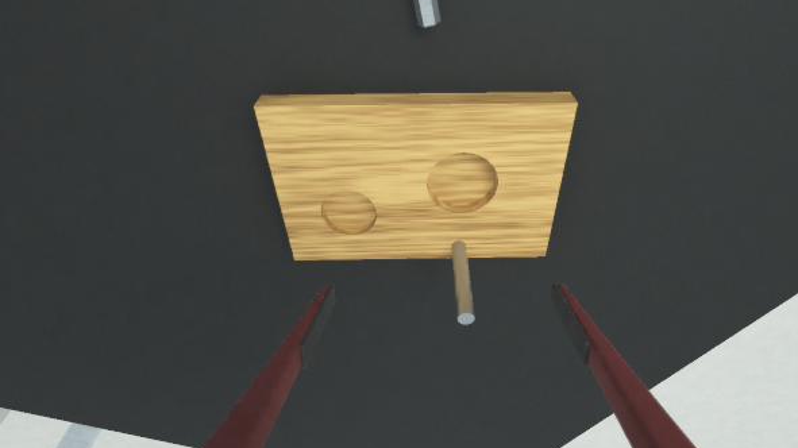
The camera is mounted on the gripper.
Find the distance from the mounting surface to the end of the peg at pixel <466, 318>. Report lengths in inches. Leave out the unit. 2.1
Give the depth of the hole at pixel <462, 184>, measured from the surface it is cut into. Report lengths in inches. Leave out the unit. 0.3
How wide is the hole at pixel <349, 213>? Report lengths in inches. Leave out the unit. 1.2
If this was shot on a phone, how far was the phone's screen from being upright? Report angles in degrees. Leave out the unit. 52
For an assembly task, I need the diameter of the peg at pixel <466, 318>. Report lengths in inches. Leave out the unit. 0.3
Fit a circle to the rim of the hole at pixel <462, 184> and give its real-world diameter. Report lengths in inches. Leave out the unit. 1.5
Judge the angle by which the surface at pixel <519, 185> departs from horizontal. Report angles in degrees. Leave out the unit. 0
